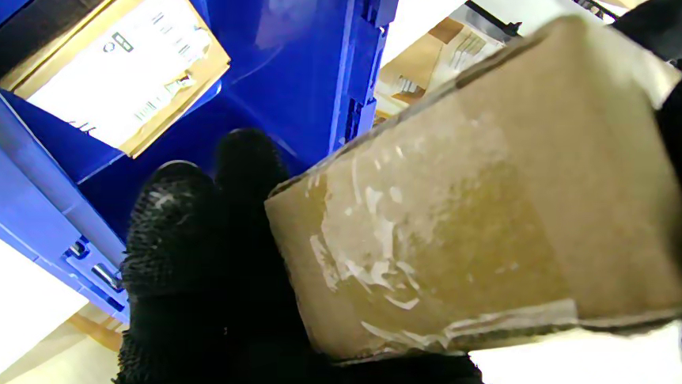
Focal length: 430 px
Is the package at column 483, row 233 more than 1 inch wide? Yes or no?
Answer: yes
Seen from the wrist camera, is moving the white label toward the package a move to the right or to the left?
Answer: right
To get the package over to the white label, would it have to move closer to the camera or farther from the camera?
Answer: farther
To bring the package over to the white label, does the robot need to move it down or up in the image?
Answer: up
